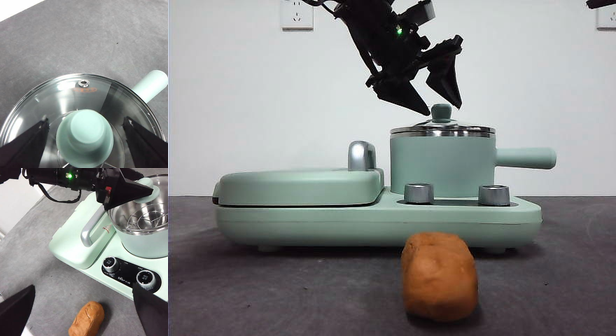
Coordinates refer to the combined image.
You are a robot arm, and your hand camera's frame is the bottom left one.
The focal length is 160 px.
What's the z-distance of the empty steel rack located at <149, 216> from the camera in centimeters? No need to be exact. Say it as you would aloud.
Thirty-three centimetres
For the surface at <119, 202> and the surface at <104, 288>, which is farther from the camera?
The surface at <104, 288>
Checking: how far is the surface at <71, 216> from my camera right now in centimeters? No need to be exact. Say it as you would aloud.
Fifty-one centimetres
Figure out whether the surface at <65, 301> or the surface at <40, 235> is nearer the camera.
The surface at <65, 301>
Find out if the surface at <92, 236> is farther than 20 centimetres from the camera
Yes
